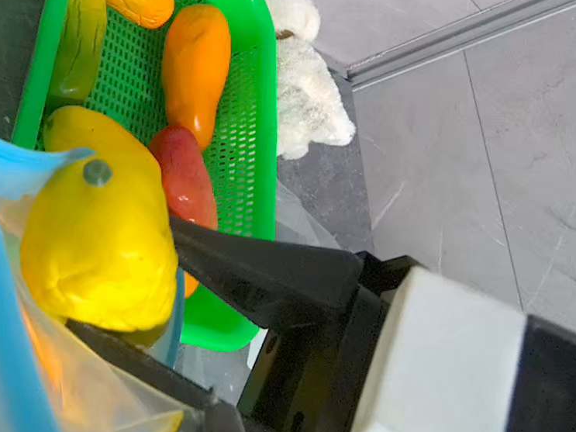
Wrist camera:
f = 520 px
the point at (400, 209) camera depth ... 37.8 inches
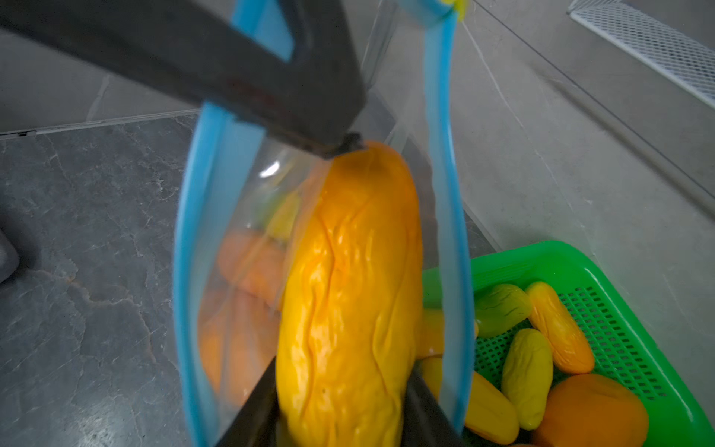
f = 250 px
the point at (506, 100) camera depth ... 16.0 inches
